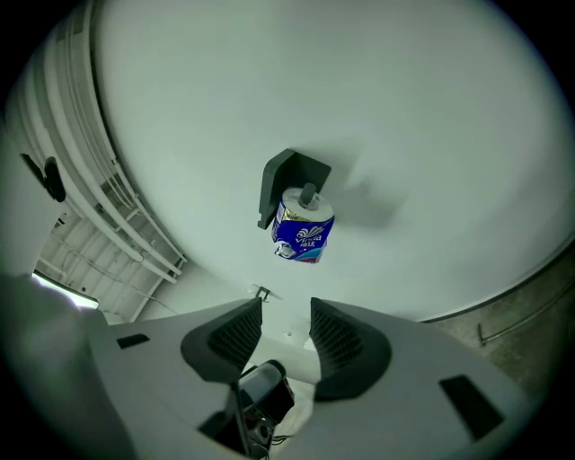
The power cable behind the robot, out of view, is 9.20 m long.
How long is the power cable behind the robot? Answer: 9.20 m
camera to the wrapped roll @ (305, 228) distance pls
(in millimeters) Answer: Approx. 215mm
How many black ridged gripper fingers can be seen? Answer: There are two black ridged gripper fingers.
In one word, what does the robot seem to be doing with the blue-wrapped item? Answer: Placing
Estimate the true distance between the wrapped roll @ (305, 228) and the spot at (398, 313). (in millimeters) Answer: Approx. 825mm
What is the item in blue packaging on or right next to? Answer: A dark holder
